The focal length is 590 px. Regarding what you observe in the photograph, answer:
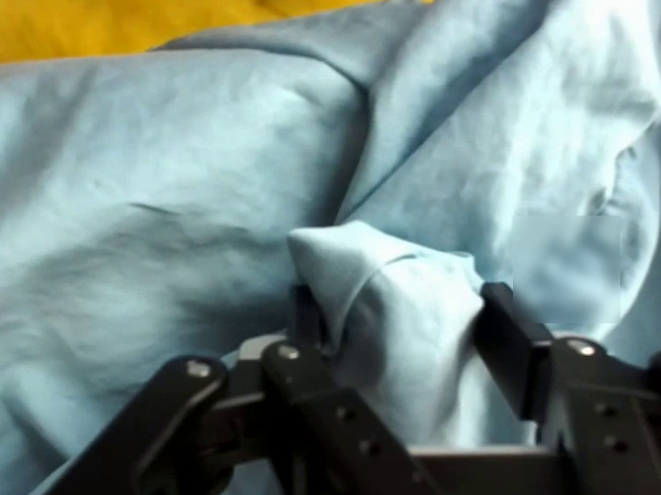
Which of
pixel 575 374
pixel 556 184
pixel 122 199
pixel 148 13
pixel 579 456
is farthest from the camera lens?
pixel 148 13

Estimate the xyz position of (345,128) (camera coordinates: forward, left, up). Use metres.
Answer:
(0.171, -0.004, 0.035)

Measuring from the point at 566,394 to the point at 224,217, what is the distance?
0.098 metres

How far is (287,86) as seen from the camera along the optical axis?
0.162m

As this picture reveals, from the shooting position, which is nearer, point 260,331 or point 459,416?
point 459,416

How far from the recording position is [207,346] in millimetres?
179

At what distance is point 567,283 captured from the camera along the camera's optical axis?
0.562 feet

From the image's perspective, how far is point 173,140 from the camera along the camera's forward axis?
15.2cm

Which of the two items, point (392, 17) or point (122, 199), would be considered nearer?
point (122, 199)

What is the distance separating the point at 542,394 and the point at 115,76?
0.440 ft

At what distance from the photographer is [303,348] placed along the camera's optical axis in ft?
0.413

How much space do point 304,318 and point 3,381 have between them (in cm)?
8.4

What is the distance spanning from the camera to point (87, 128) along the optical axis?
14.9 cm

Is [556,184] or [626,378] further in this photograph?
[556,184]

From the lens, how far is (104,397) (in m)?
0.171

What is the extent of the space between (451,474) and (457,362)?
0.179ft

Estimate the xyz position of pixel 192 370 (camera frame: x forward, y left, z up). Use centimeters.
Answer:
(11.4, 2.7, -2.4)

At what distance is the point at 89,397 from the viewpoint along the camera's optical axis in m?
0.168

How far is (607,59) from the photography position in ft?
0.546

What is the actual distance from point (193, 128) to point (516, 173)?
8.7 centimetres

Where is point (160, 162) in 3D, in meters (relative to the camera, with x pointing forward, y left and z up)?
(0.150, 0.044, 0.022)

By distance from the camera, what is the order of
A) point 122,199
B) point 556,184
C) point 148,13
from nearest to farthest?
point 122,199, point 556,184, point 148,13
